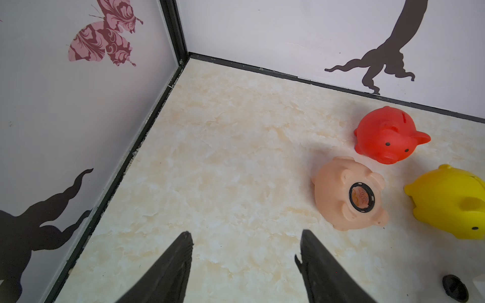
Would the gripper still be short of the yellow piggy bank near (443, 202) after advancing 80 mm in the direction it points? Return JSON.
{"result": true}
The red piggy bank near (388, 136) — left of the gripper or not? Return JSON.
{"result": false}
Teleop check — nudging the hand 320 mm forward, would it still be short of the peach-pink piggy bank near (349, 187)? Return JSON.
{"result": false}
